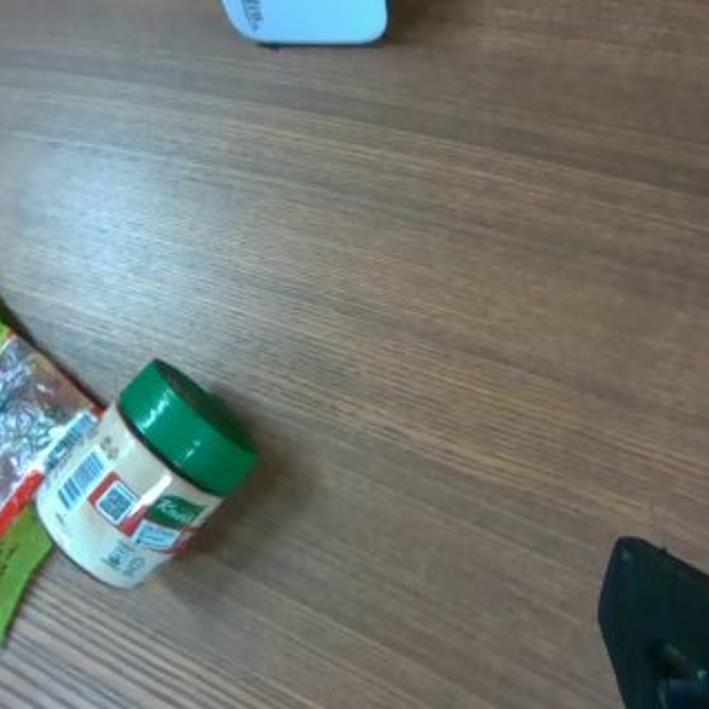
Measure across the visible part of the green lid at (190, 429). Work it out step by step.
True size: about 6.3 cm
Endpoints: (137, 376), (241, 479)
Size in the image = sqrt((241 - 137)^2 + (479 - 376)^2) = 146 px
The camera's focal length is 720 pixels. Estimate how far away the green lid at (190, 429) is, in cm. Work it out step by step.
Depth = focal length * true size / size in the image = 720 * 6.3 / 146 = 31.1 cm
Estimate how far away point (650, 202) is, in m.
0.326
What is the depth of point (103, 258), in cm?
40.9
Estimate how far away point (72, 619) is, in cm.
35.8
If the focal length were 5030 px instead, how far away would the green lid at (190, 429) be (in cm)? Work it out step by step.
Depth = focal length * true size / size in the image = 5030 * 6.3 / 146 = 217.0 cm
